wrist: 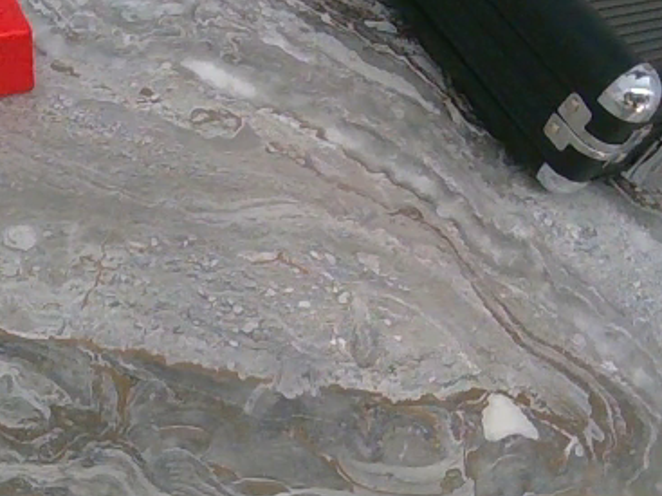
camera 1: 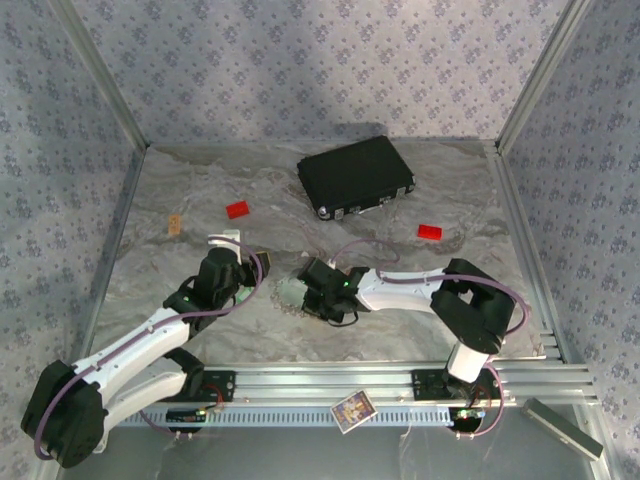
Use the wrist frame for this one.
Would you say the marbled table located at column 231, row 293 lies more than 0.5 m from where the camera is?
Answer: No.
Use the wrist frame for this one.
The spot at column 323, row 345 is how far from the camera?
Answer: 0.245 m.
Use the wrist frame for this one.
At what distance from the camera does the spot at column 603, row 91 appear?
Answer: 0.278 m.
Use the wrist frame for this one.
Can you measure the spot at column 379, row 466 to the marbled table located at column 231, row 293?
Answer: 0.077 m.
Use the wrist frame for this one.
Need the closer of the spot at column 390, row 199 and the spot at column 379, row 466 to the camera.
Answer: The spot at column 379, row 466.
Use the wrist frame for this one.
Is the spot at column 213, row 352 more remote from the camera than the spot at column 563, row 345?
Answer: No.
